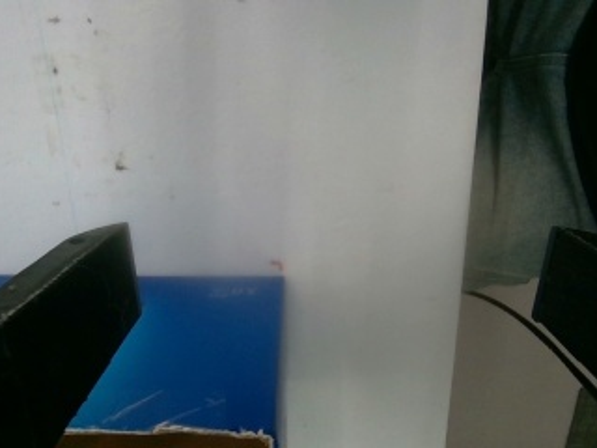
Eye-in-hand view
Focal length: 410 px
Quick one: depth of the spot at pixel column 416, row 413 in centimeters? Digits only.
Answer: 35.0
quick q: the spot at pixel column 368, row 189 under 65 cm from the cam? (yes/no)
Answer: yes
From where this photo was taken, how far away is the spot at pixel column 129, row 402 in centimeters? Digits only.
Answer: 17.5
